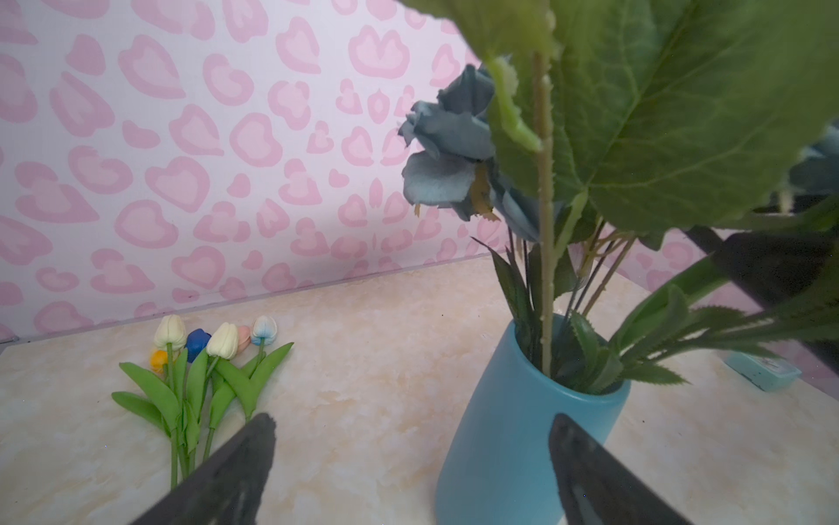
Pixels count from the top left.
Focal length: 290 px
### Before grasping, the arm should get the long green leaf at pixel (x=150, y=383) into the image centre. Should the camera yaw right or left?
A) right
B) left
B

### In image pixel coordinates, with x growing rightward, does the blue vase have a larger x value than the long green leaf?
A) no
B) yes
B

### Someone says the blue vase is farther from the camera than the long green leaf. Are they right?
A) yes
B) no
B

